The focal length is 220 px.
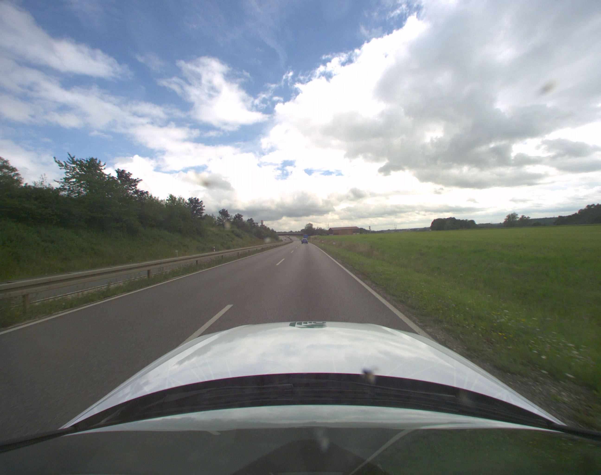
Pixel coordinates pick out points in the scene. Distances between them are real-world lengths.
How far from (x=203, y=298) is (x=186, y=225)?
4422cm

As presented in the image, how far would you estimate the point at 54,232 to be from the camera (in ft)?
69.8

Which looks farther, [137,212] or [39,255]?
[137,212]

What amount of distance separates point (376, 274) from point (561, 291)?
4.60 metres

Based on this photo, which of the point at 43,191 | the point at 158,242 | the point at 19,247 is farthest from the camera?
the point at 158,242

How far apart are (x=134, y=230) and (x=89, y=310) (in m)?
32.1

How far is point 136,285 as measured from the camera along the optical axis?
848 centimetres

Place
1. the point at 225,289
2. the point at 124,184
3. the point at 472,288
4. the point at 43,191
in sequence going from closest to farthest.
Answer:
the point at 225,289
the point at 472,288
the point at 43,191
the point at 124,184

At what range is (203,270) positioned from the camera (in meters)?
11.5

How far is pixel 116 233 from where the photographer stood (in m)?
27.2

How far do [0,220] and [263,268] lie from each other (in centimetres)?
2499

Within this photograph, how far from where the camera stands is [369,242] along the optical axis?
27028 millimetres

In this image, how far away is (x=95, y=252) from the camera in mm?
22341

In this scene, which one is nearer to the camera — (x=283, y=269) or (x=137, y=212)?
(x=283, y=269)

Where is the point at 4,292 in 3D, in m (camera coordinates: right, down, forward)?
(-6.21, 1.14, 4.66)

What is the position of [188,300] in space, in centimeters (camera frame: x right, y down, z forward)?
(-303, 164, 586)

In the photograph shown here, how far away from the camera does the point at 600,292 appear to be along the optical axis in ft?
16.6

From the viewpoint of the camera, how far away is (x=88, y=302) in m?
6.16

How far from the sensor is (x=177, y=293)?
6518 millimetres

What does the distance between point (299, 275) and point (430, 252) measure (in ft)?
28.5

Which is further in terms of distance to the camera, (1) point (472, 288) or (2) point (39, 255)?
(2) point (39, 255)

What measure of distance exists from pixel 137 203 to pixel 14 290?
1376 inches

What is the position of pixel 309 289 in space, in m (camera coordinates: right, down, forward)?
(0.14, 1.56, 6.66)
